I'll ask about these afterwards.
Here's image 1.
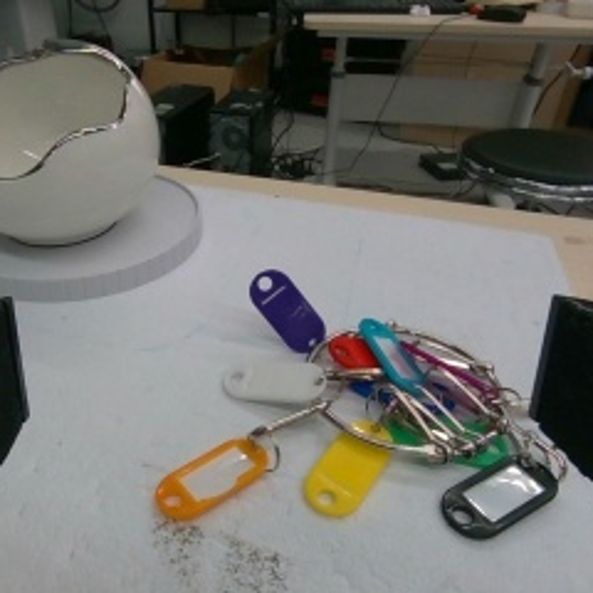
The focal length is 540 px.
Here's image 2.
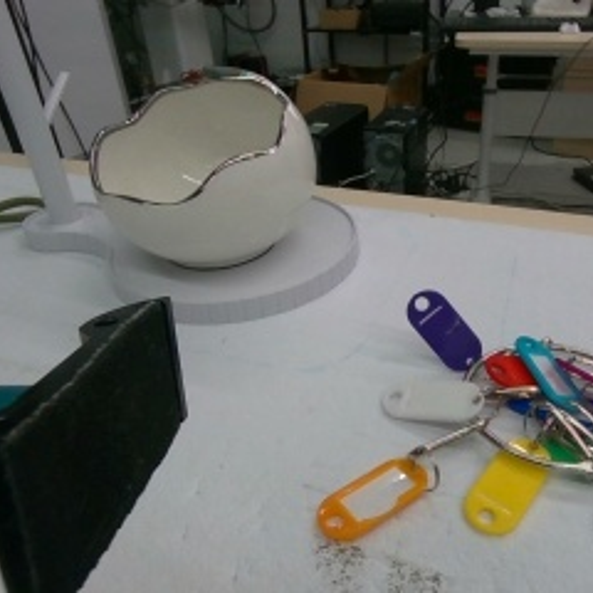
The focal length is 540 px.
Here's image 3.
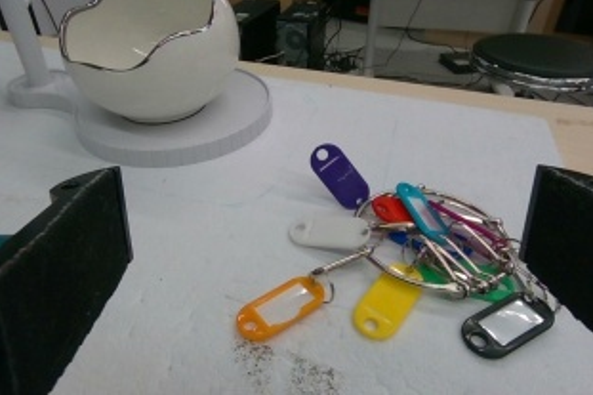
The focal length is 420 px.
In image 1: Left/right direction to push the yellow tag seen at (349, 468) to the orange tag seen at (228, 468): left.
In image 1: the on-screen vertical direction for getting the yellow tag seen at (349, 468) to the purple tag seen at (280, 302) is up
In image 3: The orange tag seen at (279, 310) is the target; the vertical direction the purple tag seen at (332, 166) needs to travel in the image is down.
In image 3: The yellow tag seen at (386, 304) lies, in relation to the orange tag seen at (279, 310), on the right side of it in the image.
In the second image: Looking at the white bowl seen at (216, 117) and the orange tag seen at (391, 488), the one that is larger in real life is the white bowl.
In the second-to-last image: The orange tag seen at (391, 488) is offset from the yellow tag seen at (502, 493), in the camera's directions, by 4 cm left, 0 cm up and 0 cm forward.
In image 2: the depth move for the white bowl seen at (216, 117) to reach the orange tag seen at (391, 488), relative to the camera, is closer
